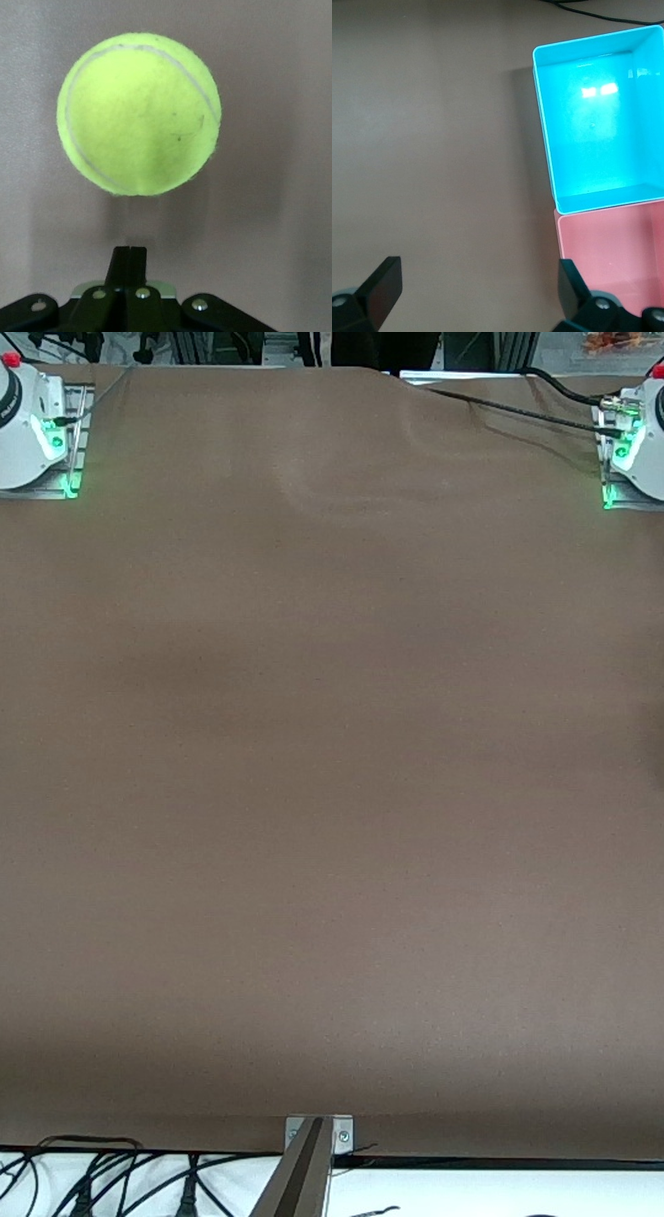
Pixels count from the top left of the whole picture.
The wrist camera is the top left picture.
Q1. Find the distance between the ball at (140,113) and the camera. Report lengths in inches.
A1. 4.8

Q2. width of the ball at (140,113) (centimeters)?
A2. 6.6

